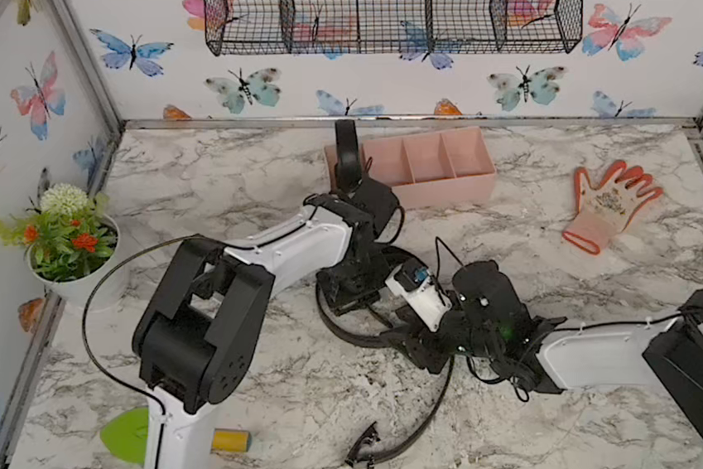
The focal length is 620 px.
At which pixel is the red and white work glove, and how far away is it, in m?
(603, 209), 1.091 m
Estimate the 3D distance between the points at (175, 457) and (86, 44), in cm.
80.2
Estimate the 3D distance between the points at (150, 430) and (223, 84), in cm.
76.2
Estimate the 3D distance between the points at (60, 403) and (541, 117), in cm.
98.8
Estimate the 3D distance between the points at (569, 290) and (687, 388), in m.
0.510
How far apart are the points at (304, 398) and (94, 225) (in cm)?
39.6
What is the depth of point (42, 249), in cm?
85.2
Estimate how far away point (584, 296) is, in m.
0.992
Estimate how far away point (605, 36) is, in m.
1.131
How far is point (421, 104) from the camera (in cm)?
126.2
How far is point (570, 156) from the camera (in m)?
1.185
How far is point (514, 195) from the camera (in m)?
1.123
